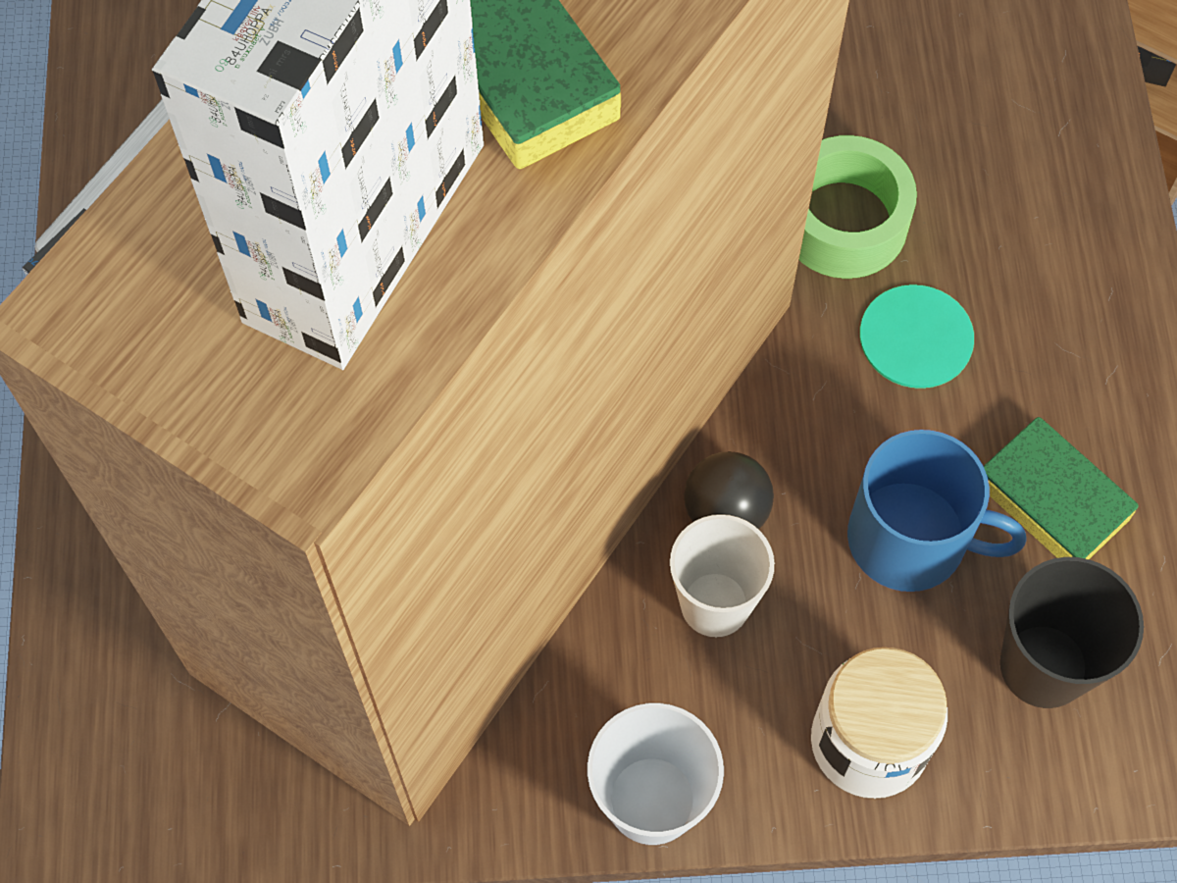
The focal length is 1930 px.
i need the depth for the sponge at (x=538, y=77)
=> 0.95 meters or so.
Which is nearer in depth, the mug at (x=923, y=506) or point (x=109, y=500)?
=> Point (x=109, y=500) is closer to the camera.
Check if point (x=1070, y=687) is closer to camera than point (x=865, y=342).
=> Yep.
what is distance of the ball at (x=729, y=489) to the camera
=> Looks like 1.40 meters.
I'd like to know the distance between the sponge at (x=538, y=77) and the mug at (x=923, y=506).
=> Somewhere around 0.63 meters.
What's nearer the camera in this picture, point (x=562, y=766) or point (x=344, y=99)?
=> It looks like point (x=344, y=99) is nearer.
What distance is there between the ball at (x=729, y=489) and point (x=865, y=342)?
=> Best guess: 0.20 meters.
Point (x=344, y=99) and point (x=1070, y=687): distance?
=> Approximately 0.76 meters.
